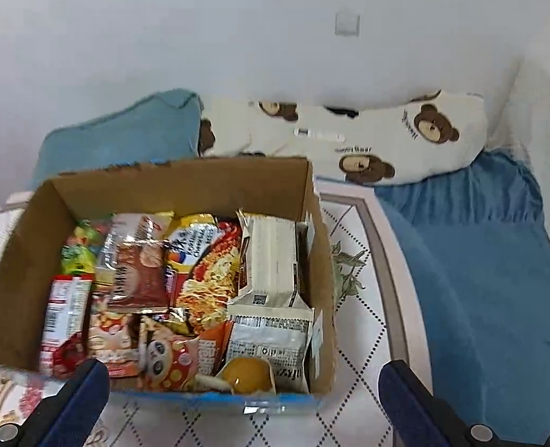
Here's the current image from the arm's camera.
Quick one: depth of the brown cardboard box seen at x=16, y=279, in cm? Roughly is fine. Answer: 30
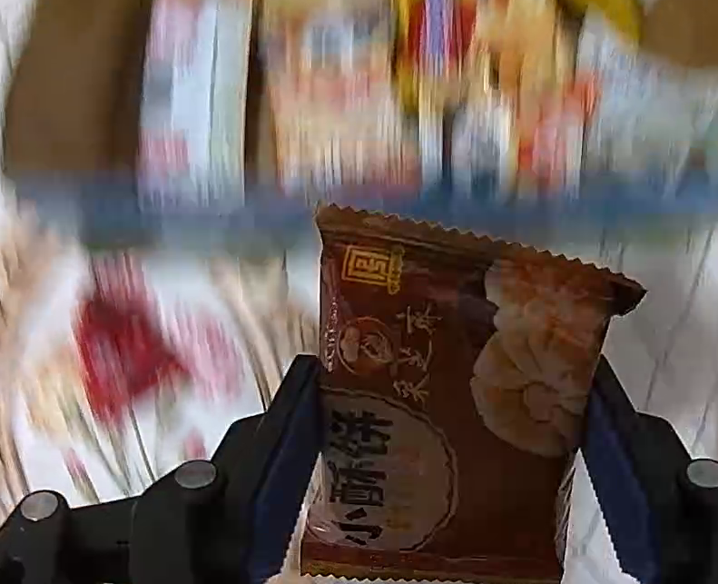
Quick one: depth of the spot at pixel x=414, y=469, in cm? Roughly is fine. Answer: 10
